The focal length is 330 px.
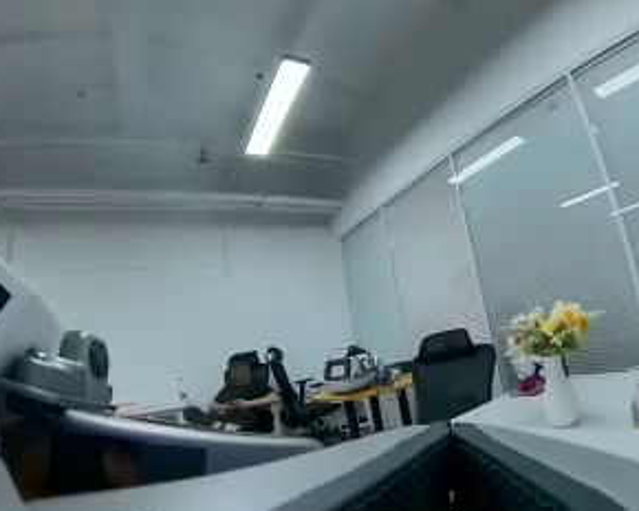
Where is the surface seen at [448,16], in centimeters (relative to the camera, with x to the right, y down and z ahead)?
(102.0, -227.6, 258.8)

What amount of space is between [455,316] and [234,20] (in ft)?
10.796

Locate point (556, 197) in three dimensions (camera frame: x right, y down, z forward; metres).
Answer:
(1.384, -0.379, 1.627)

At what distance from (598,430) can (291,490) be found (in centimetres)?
89.4

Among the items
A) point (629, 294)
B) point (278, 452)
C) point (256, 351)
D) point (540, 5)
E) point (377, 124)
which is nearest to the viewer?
point (278, 452)

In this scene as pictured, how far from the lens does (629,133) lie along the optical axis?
1.161 meters

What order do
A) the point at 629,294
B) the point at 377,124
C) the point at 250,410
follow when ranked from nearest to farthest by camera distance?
the point at 629,294 → the point at 250,410 → the point at 377,124

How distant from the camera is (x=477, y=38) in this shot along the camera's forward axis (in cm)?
227.8

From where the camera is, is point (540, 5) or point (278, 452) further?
point (540, 5)

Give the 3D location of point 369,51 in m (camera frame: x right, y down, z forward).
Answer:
(0.374, -2.055, 3.105)

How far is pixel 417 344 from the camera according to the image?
3095 millimetres

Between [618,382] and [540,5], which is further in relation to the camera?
[540,5]

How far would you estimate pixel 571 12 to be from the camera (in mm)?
1440

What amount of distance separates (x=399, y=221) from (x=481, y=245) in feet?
3.895

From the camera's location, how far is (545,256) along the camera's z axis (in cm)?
171.2

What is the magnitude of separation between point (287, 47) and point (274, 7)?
45.0cm

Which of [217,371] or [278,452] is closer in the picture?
[278,452]

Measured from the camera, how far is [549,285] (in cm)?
168.1

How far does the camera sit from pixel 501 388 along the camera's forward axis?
206.7cm

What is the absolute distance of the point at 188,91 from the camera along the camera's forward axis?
11.894ft

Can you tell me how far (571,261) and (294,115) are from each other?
3504mm

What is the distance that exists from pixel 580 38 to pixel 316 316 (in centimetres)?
410.8

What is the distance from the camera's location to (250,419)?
11.046 feet
